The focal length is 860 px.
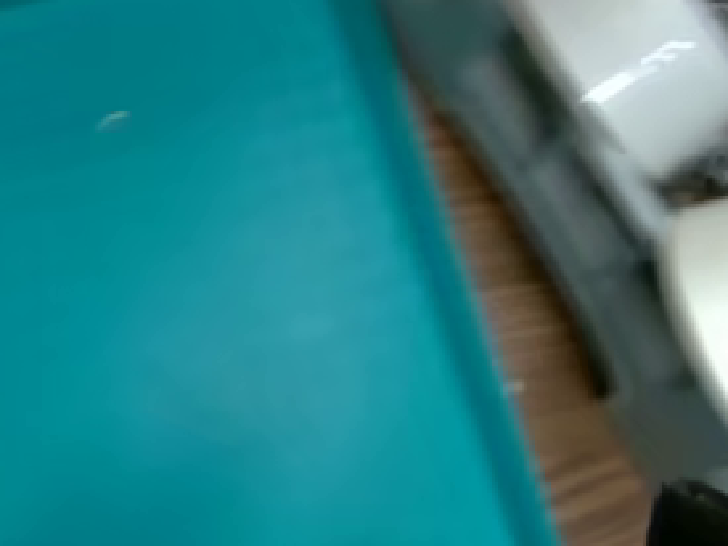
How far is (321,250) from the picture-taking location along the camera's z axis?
1.329 feet

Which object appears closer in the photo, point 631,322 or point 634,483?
point 631,322

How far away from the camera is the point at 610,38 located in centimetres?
31.4

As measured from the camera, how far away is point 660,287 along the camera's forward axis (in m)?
0.328

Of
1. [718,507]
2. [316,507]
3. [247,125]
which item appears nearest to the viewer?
[718,507]

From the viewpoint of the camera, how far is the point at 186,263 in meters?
0.393

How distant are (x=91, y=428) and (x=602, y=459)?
227 millimetres

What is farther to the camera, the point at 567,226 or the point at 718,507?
the point at 567,226

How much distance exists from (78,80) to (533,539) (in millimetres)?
295

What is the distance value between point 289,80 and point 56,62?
0.116m

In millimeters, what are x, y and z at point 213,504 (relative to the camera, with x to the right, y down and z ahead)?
(-66, 99, 372)

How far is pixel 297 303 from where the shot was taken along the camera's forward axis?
1.305 feet

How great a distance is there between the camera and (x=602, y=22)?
1.033 ft

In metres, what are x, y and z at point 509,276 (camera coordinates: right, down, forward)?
(0.067, 0.001, 0.421)

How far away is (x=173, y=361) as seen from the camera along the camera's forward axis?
382mm

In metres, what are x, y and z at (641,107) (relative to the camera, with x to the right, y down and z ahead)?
(0.098, -0.060, 0.319)

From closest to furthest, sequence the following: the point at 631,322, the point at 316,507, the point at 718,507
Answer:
the point at 718,507 < the point at 631,322 < the point at 316,507

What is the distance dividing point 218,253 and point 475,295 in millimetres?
122

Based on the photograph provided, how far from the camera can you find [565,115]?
0.341 m

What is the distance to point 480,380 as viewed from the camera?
400 mm

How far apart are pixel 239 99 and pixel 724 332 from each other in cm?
23.5

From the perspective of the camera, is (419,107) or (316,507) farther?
(419,107)
